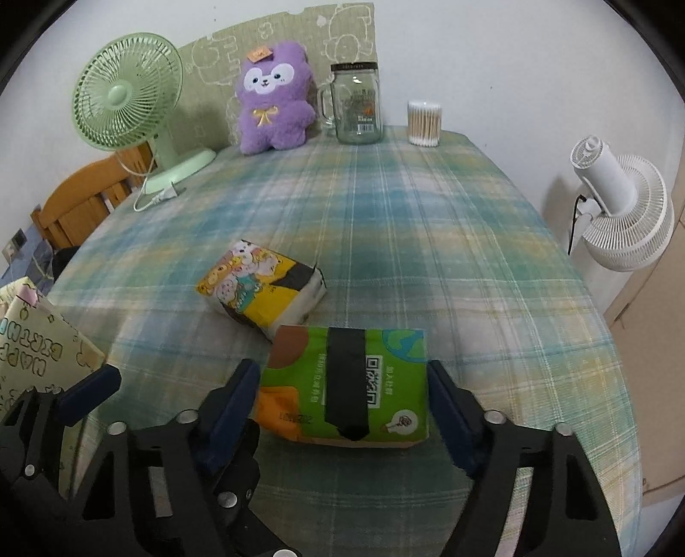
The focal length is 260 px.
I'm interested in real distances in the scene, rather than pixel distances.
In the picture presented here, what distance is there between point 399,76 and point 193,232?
447mm

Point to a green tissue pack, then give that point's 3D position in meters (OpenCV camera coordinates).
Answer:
(349,386), at (0.004, 0.037, 0.104)

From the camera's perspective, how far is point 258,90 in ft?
1.060

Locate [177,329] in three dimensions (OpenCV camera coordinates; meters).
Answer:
(-0.117, 0.025, 0.163)

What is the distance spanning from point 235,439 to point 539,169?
28.11 inches

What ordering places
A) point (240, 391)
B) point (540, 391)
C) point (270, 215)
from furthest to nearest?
point (270, 215) > point (540, 391) > point (240, 391)

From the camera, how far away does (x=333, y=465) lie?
0.339ft

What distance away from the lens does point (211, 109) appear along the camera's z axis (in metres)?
0.413

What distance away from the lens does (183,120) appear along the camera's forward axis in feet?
1.384

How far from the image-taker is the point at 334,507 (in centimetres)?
8.9

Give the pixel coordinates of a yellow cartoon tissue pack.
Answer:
(261, 289)

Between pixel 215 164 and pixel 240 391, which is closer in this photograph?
pixel 240 391

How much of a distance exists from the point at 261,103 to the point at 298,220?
27.8 cm

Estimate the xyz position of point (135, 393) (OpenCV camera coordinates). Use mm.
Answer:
(-139, 66, 130)

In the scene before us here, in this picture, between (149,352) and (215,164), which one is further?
(215,164)

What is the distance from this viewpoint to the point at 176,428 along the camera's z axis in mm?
61

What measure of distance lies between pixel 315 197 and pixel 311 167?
0.296 feet

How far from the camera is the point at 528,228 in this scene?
20.2 centimetres

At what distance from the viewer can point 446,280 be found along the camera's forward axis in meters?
0.169
